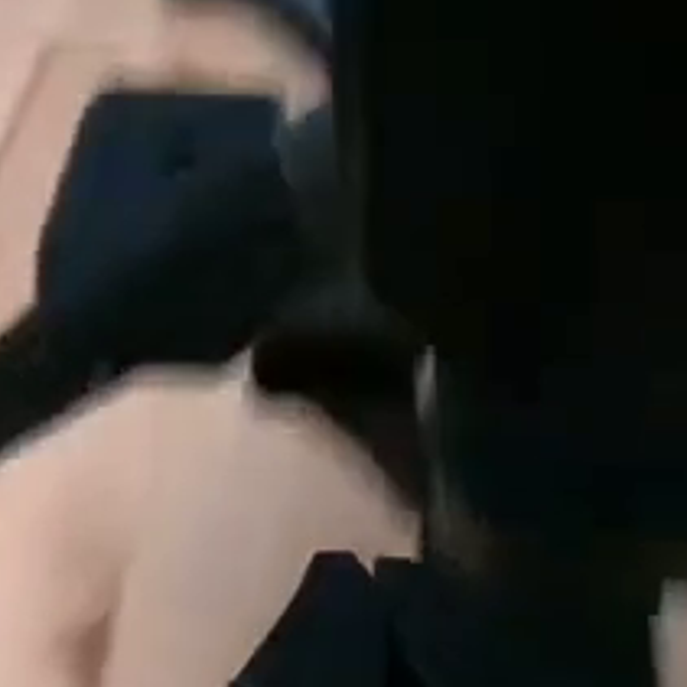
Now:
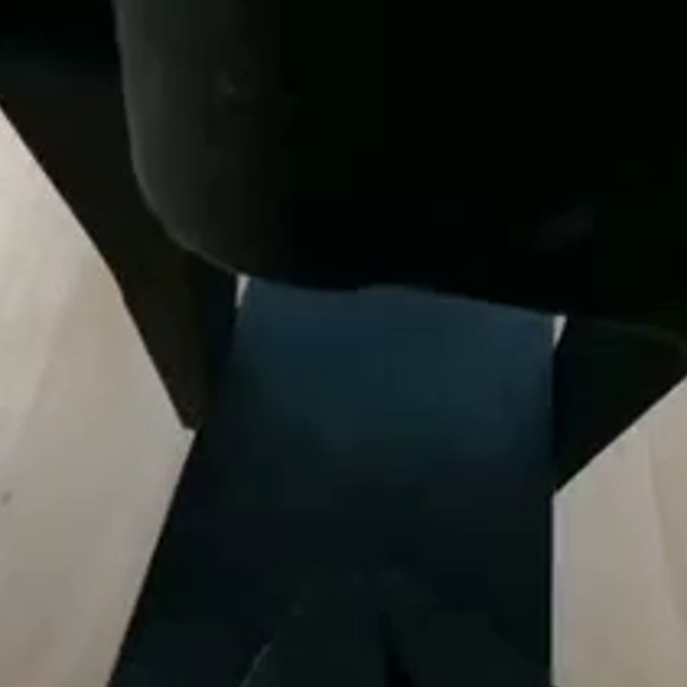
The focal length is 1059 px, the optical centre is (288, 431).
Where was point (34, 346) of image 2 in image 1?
[279, 460]
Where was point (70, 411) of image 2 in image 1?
[317, 509]
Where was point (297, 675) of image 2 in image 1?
on the gripper
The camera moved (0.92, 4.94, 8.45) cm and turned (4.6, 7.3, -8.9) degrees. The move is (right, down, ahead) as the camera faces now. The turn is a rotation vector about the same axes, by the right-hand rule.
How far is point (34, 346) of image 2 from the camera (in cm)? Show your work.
In image 1: (279, 460)
Lens distortion: small
Without the rotation = (279, 460) rotated by (-4.6, -7.3, 8.9) degrees = (132, 534)
Parallax in y = 534 − 346 = 188 px
Pixels from centre = 534 − 431 = 103 px
Depth = (focal length × move down − pixels from centre × move ahead) / parallax = (1059 × 4.94 − 103 × 8.45) / 188 = (5231.46 − 870.35) / 188 = 4361.11 / 188 = 23.2 cm
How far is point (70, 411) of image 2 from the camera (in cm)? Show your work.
In image 1: (317, 509)
Lens distortion: small
Without the rotation = (317, 509) rotated by (-4.6, -7.3, 8.9) degrees = (163, 589)
Parallax in y = 589 − 411 = 178 px
Pixels from centre = 589 − 431 = 158 px
Depth = (focal length × move down − pixels from centre × move ahead) / parallax = (1059 × 4.94 − 158 × 8.45) / 178 = (5231.46 − 1335.1) / 178 = 3896.36 / 178 = 21.9 cm
